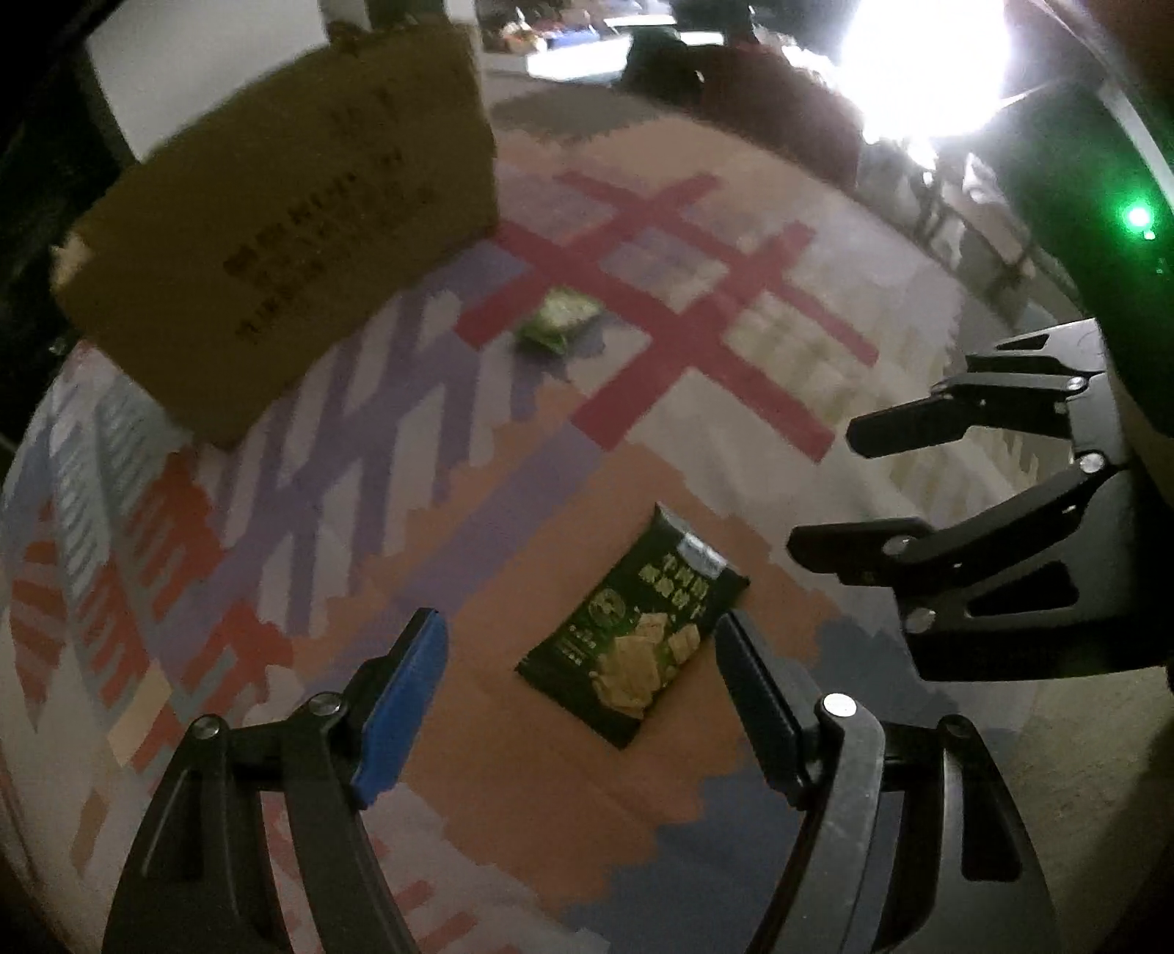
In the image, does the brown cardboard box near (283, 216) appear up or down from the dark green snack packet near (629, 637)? up
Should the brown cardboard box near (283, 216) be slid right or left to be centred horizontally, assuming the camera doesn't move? right
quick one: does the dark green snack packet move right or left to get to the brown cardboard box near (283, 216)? left
